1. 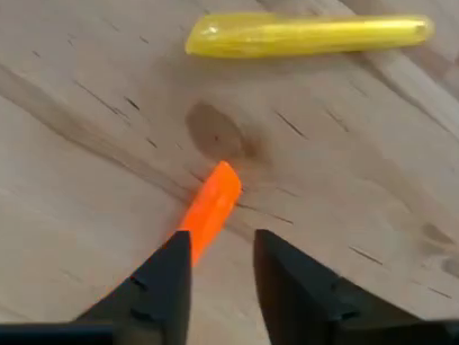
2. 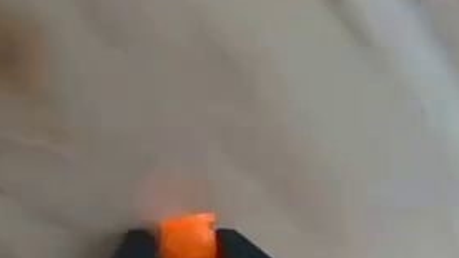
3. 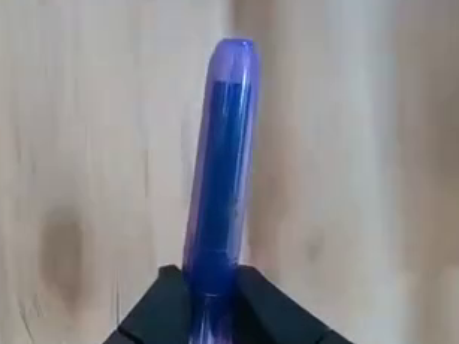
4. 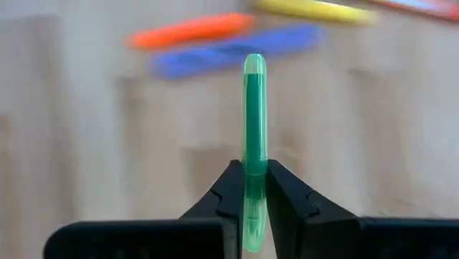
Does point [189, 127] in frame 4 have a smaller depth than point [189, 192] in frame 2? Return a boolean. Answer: False
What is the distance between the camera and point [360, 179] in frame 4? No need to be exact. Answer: Approximately 18 cm.
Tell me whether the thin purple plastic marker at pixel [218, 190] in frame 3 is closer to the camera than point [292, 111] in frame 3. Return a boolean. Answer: True
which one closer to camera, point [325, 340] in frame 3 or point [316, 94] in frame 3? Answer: Point [325, 340] in frame 3.
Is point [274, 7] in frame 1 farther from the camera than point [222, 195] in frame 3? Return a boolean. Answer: True
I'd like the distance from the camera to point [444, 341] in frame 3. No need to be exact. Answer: Approximately 14 cm.
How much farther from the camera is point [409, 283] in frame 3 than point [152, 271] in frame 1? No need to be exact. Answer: 6 cm.
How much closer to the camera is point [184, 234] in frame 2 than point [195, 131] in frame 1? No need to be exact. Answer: 4 cm.
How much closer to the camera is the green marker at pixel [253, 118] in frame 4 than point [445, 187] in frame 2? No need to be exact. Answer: 3 cm.
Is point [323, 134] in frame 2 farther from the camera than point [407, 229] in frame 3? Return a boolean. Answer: False
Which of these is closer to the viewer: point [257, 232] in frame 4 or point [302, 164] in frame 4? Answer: Point [257, 232] in frame 4.
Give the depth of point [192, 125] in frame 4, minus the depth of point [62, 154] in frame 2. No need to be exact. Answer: 9 cm.
